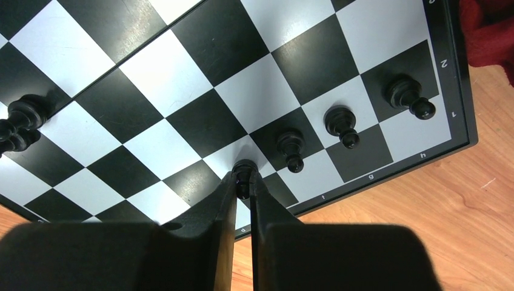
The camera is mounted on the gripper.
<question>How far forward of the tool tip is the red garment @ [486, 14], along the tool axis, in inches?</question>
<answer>1</answer>
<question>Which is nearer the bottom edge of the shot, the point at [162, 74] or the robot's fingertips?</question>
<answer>The robot's fingertips</answer>
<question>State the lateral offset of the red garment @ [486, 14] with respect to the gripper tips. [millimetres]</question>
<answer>100 to the right</answer>
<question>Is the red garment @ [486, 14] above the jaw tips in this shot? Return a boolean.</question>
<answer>True</answer>
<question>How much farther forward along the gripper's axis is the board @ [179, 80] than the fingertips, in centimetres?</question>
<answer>2</answer>
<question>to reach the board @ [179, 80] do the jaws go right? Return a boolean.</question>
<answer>False</answer>
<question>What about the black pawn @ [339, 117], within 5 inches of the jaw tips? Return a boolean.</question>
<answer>True</answer>
